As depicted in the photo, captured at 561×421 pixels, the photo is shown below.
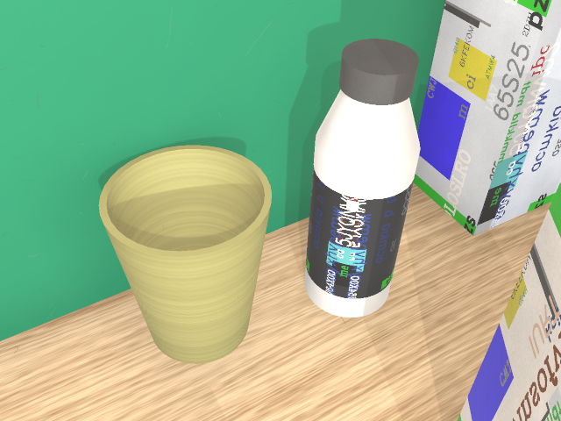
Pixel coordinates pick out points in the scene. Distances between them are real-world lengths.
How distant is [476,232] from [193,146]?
0.590 ft

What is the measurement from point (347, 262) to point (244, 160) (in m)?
0.068

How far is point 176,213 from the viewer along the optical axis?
0.942 ft

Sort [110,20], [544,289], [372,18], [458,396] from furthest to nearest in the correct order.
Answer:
[372,18] > [458,396] > [110,20] > [544,289]

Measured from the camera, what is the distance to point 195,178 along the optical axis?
27.8 cm

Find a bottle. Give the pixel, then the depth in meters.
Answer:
(362,179), 0.246 meters

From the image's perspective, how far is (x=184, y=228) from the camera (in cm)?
29.3

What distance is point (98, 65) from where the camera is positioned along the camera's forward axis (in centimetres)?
23.4

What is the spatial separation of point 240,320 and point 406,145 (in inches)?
4.25

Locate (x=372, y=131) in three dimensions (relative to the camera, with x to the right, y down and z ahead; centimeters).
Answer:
(3.6, -3.1, 23.8)

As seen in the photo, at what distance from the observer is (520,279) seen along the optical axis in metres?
0.189

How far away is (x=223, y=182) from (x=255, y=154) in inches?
1.47

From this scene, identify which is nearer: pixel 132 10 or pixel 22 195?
pixel 132 10

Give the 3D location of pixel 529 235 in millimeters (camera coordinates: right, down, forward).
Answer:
(147, 15, 355)

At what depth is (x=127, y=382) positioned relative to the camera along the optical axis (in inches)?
10.84

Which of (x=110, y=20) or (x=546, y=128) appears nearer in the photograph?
(x=110, y=20)

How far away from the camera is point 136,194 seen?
0.267 metres

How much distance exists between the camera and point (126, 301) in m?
0.311
